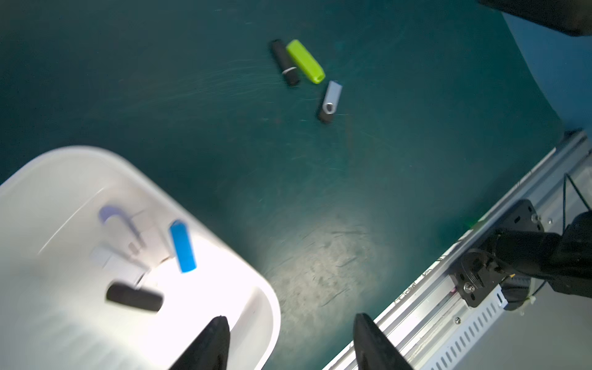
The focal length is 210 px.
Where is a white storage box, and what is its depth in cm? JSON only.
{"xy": [48, 179], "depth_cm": 16.7}
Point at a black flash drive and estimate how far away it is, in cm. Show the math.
Location: (134, 296)
Edges: (107, 290), (162, 304)
Size in the image = √((162 − 107)² + (304 − 290)²) = 57 px
Real size ≈ 5.6 cm
Depth = focal length × real size ÷ size in the image = 210 × 5.6 ÷ 57 = 20.6 cm
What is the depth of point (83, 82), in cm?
22.1
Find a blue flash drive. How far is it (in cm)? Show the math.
Location: (182, 245)
Edges: (175, 220), (189, 271)
Size in the image = √((189 − 175)² + (271 − 220)²) = 53 px
Real size ≈ 5.5 cm
Depth = focal length × real size ÷ size in the image = 210 × 5.5 ÷ 53 = 21.8 cm
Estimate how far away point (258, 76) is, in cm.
26.4
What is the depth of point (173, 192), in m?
0.236
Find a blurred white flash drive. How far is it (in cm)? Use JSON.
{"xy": [122, 236], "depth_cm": 22.0}
